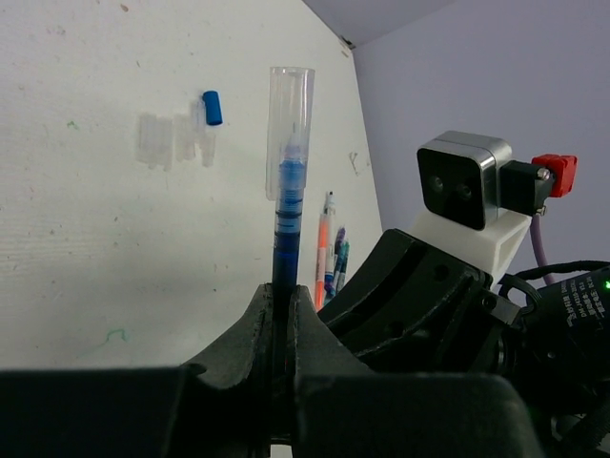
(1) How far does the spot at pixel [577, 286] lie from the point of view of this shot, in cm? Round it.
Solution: Approx. 19cm
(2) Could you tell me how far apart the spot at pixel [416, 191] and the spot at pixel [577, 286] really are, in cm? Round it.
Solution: Approx. 58cm
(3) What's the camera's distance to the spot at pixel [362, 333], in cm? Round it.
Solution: Approx. 16cm
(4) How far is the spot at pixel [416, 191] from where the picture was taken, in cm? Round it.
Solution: Approx. 75cm
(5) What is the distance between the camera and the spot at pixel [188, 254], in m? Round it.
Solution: Approx. 0.32m
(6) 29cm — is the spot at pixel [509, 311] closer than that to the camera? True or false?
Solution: True
